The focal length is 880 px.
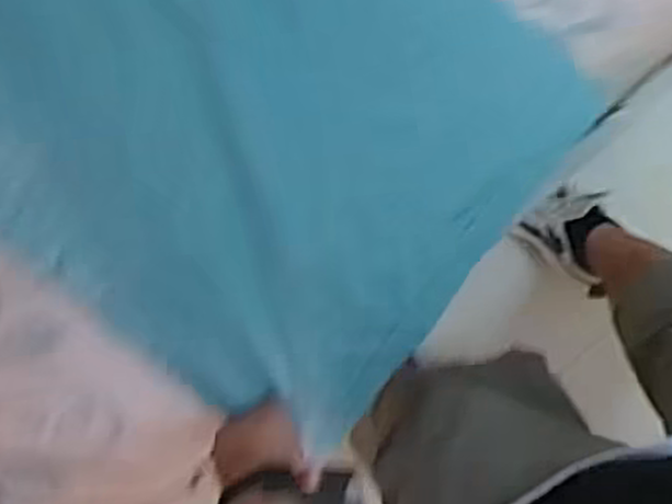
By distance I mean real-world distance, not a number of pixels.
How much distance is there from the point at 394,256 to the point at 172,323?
0.203 meters

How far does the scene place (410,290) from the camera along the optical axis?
0.771 meters

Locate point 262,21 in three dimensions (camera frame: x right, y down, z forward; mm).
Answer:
(-61, -191, 708)

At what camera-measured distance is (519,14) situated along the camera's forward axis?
80.5 cm

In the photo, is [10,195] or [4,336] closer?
[10,195]

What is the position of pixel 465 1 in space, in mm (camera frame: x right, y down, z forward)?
(120, -232, 786)

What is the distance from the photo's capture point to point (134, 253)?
2.531ft

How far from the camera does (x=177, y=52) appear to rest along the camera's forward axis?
27.97 inches

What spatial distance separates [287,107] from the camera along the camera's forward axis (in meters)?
0.723

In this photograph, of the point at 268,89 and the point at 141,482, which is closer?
the point at 268,89

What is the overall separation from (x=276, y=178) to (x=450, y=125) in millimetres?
166

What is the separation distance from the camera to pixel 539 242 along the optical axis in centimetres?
126.7

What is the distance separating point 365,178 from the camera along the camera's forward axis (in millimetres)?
750

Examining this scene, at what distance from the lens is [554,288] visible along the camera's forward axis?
146.7cm

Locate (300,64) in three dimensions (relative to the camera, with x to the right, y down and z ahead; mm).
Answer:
(-29, -158, 721)

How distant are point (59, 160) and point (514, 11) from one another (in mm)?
432

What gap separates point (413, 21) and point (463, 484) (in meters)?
0.399

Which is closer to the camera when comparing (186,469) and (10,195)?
(10,195)

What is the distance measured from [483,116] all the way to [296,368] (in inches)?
11.09

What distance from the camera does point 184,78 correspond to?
714 mm

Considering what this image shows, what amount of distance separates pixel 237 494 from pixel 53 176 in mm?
297
